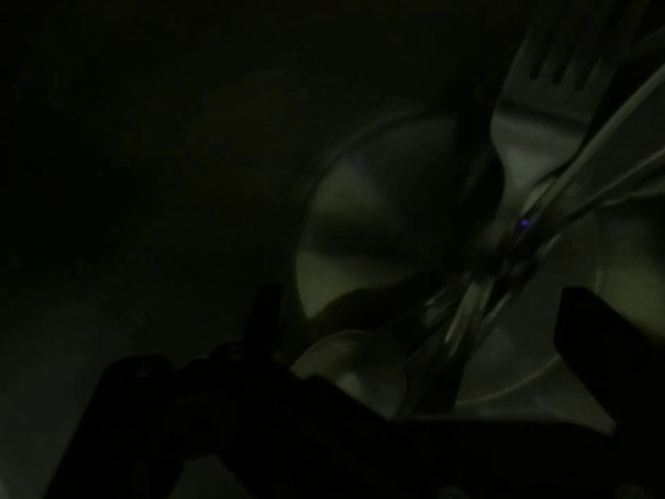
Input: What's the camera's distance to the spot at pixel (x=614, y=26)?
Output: 0.138 m
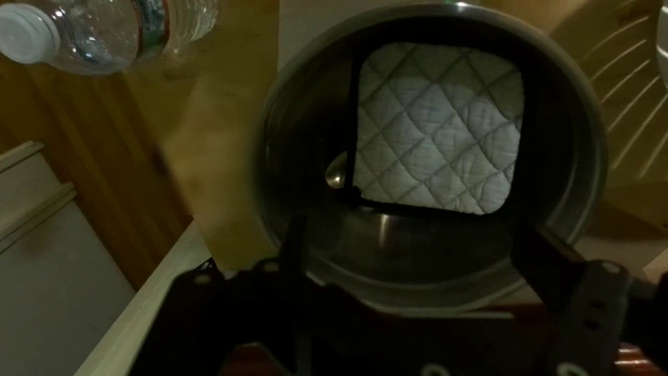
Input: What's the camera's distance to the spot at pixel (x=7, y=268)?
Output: 1.327 m
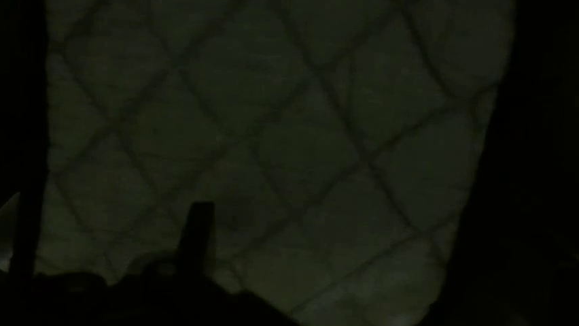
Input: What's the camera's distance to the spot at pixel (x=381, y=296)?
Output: 0.182 m
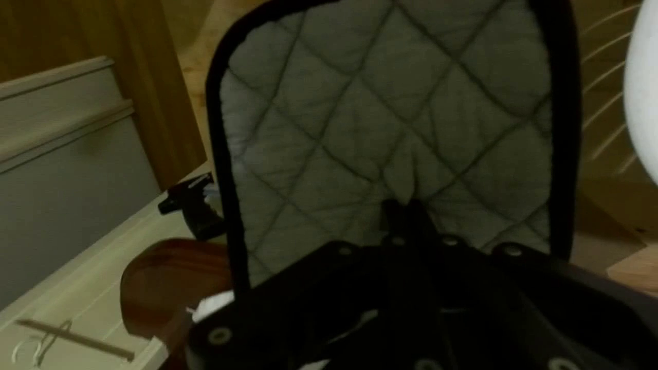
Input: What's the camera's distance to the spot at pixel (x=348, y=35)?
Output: 0.167 m
